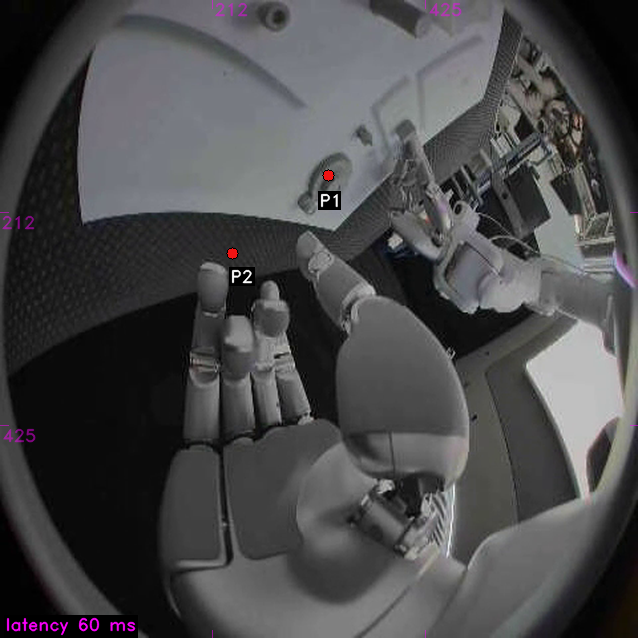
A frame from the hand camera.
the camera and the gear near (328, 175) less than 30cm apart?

yes

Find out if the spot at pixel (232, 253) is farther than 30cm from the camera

no

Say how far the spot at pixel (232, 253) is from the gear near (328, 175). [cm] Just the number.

14.7

